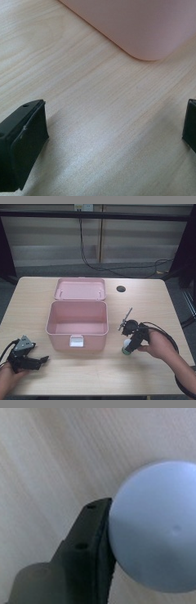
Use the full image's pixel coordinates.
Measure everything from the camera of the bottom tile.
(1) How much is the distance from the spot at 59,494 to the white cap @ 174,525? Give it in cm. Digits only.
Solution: 8
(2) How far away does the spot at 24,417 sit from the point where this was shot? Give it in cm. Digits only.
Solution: 15
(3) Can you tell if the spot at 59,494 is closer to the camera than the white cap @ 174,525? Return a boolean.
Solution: false
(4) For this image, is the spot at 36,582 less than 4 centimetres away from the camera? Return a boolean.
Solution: false
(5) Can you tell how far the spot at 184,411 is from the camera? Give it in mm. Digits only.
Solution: 136
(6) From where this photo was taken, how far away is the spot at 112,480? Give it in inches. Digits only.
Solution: 6
